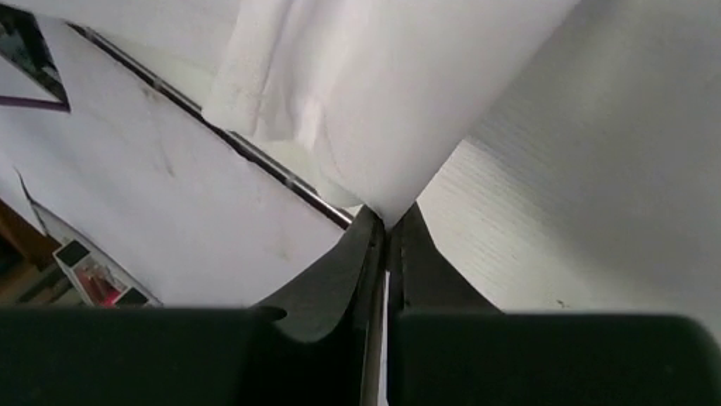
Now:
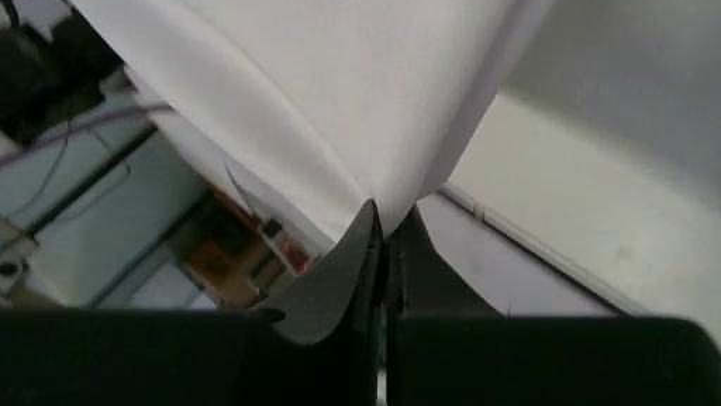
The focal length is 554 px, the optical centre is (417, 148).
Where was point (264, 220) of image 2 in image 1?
[61, 242]
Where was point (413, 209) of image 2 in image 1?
on the gripper
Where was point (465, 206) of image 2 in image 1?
hidden
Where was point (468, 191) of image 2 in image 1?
hidden
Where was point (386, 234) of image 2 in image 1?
on the gripper
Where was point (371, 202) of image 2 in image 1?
moved
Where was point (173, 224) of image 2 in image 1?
out of view
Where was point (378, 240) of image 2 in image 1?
on the gripper
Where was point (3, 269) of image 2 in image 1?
out of view
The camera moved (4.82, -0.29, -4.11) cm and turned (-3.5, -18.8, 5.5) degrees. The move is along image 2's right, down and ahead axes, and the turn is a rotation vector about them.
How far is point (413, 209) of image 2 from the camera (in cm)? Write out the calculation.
Same point in image 1: it moves with the camera, so can't triangulate
Estimated depth ≈ 13.4 cm
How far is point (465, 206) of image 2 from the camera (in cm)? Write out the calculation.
Same point in image 1: hidden, so can't triangulate
Estimated depth ≈ 31.7 cm
